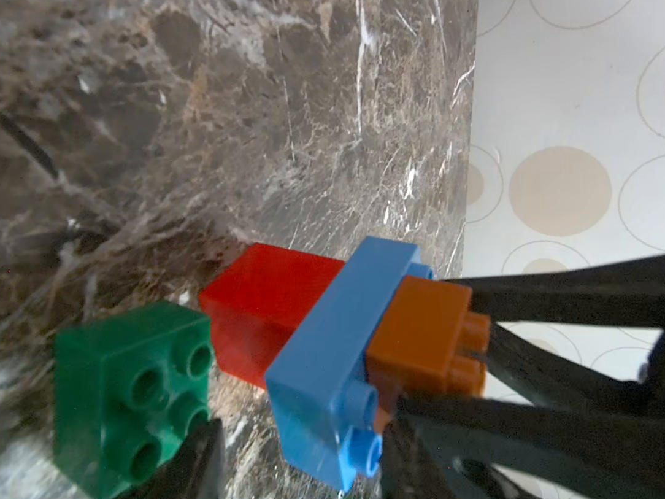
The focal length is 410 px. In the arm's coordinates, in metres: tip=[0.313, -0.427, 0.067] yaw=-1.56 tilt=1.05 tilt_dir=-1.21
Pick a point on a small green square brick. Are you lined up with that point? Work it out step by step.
Small green square brick: pixel (124, 388)
Spot straight below the gripper: (299, 442)
Offset right in the image ≈ -0.024 m
Offset up in the image ≈ 0.015 m
Image right, in the arm's axes = (cos(yaw), sin(yaw)) = (cos(-1.56), sin(-1.56)) = (0.011, -1.000)
Image up, in the arm's axes = (-sin(yaw), cos(yaw)) = (1.000, 0.011)
Move = offset right × image right + offset up × image up = -0.024 × (0.011, -1.000) + 0.015 × (1.000, 0.011) = (0.015, 0.024) m
Target = tip + move = (0.313, -0.427) + (0.015, 0.024) = (0.328, -0.403) m
Distance to move = √(0.015² + 0.024²) = 0.028 m
Lined up (within 0.02 m)? 0.028 ≥ 0.02, so no
